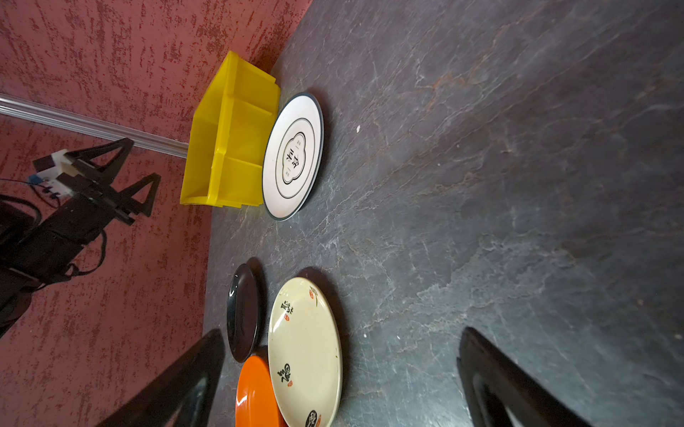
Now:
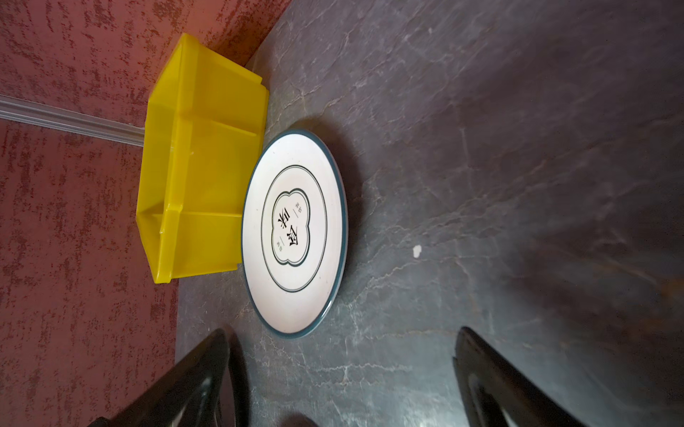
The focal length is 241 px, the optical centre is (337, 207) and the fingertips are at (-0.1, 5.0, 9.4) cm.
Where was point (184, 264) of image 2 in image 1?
[225, 194]
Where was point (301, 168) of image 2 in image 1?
[302, 119]
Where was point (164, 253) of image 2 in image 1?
[213, 180]
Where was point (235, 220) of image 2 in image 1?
[258, 169]
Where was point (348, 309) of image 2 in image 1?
[327, 183]
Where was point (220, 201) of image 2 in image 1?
[249, 155]
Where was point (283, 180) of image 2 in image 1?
[291, 131]
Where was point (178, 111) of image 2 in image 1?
[225, 93]
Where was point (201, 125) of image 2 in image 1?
[238, 103]
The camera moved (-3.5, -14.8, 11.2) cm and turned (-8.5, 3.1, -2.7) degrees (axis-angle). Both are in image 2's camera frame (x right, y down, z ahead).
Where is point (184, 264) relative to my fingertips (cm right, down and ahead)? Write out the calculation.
Same point in image 1: (225, 194)
Lens distortion: small
With the camera's turn undone = (225, 194) rotated by (8.5, -3.1, 2.7) degrees = (208, 151)
Disparity in y = 151 - 264 = -113 px
Pixels from centre = 151 - 207 = -56 px
Depth = (focal length · move down - pixels from centre · move ahead) / disparity = (241 · (-14.8) - (-56) · 11.2) / (-113) = (-3566.8 - (-627.2)) / (-113) = -2939.6 / (-113) = 26.0 cm
Right of the camera ≈ -16.6 cm
Down from the camera ≈ 5.8 cm
From the fingertips = (right, down, depth) - fingertips = (-16.6, 5.8, 26.0) - (-0.1, 5.0, 9.4) = (-16.5, 0.8, 16.6) cm
Between the fingers? no
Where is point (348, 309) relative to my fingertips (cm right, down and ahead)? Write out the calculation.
Same point in image 1: (327, 183)
Lens distortion: small
With the camera's turn undone = (327, 183) rotated by (8.5, -3.1, 2.7) degrees = (315, 145)
Disparity in y = 145 - 309 = -164 px
Pixels from centre = 145 - 207 = -62 px
Depth = (focal length · move down - pixels from centre · move ahead) / disparity = (241 · (-14.8) - (-62) · 11.2) / (-164) = (-3566.8 - (-694.4)) / (-164) = -2872.4 / (-164) = 17.5 cm
Right of the camera ≈ 0.8 cm
Down from the camera ≈ 7.0 cm
From the fingertips = (right, down, depth) - fingertips = (0.8, 7.0, 17.5) - (-0.1, 5.0, 9.4) = (0.9, 2.0, 8.1) cm
Between the fingers? no
